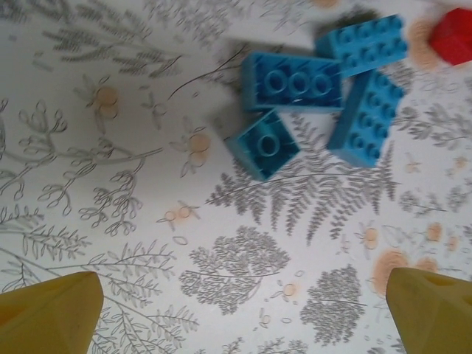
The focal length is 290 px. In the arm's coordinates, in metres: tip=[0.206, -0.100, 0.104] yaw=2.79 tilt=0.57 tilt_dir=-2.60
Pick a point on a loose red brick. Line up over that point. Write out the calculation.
Loose red brick: pixel (453, 33)
Where the gripper would land: (188, 231)
Error right in the picture ≈ 0.205 m
Error up in the picture ≈ 0.142 m
Picture right, in the arm's axes = (cos(yaw), sin(yaw)) = (cos(2.79), sin(2.79)) = (-0.939, 0.344)
Picture up, in the arm's axes = (-sin(yaw), cos(yaw)) = (-0.344, -0.939)
Move = error right × picture right + error up × picture up = 0.205 × (-0.939, 0.344) + 0.142 × (-0.344, -0.939) = (-0.241, -0.063) m
Goal = tip + move = (0.206, -0.100) + (-0.241, -0.063) = (-0.035, -0.163) m
Length of the move = √((-0.241)² + (-0.063)²) = 0.249 m
Lined up before the move (within 0.02 m)? 0.249 ≥ 0.02, so no
